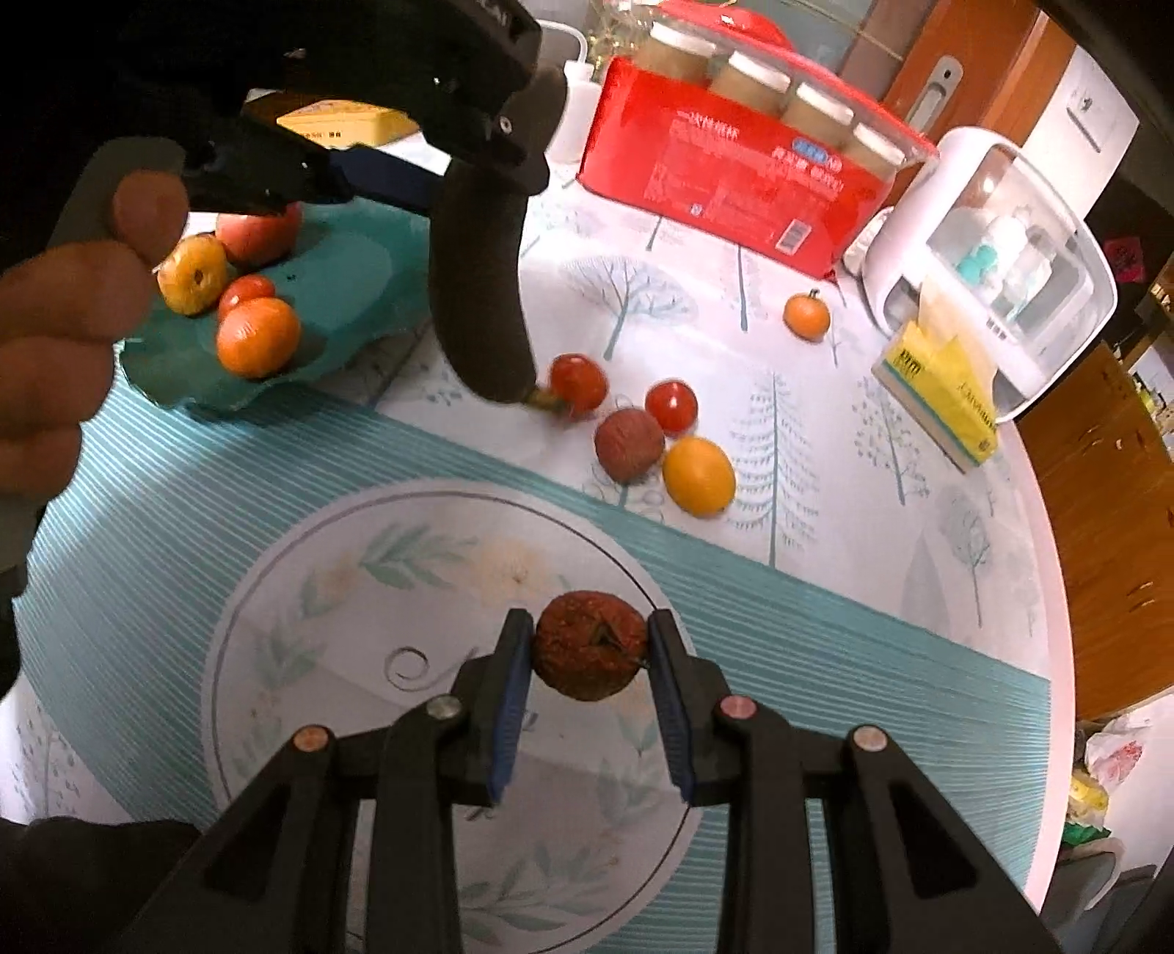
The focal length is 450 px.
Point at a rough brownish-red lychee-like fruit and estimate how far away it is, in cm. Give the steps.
Pixel: (629, 446)
Endpoints: (602, 469), (653, 418)
Span in the image = √((653 - 602)² + (469 - 418)²) = 72 px
Physical span ≈ 3.1 cm
Distance from the camera = focal length · physical span / span in the image = 450 · 3.1 / 72 = 19.4 cm
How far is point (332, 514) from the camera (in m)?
0.166
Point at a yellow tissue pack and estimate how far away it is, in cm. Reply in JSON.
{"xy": [947, 397], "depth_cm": 28.4}
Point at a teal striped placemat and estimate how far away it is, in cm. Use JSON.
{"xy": [844, 646], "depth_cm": 19.4}
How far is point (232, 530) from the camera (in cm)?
14.8
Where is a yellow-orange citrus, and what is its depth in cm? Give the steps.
Pixel: (699, 475)
Endpoints: (669, 447), (728, 506)
Span in the image = √((728 - 669)² + (506 - 447)²) = 83 px
Physical span ≈ 3.7 cm
Distance from the camera = focal length · physical span / span in the image = 450 · 3.7 / 83 = 20.1 cm
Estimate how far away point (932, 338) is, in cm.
28.7
